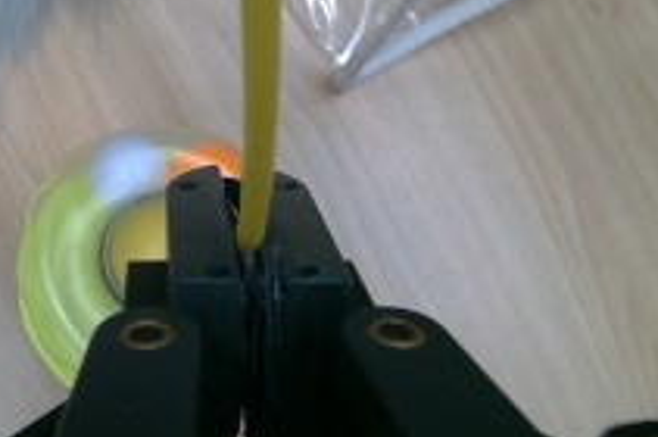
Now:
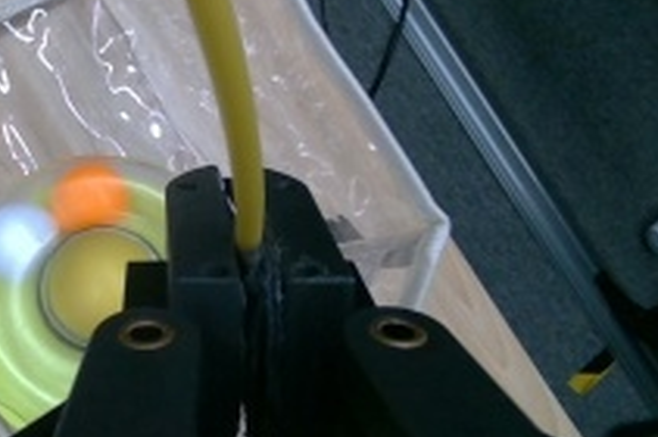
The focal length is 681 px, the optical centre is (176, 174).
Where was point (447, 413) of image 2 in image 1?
on the gripper
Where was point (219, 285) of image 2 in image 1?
on the gripper
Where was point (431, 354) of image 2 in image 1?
on the gripper
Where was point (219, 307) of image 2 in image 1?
on the gripper
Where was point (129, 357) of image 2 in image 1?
on the gripper
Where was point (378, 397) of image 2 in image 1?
on the gripper
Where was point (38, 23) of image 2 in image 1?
out of view
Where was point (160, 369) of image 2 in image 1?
on the gripper
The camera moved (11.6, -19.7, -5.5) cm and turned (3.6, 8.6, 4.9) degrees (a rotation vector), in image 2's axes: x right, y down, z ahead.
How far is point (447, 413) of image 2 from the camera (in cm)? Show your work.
Match in image 1: it moves with the camera, so can't triangulate
Depth by eye ≈ 6.0 cm
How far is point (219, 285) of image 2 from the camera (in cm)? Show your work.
Match in image 1: it moves with the camera, so can't triangulate
Depth by eye ≈ 8.1 cm
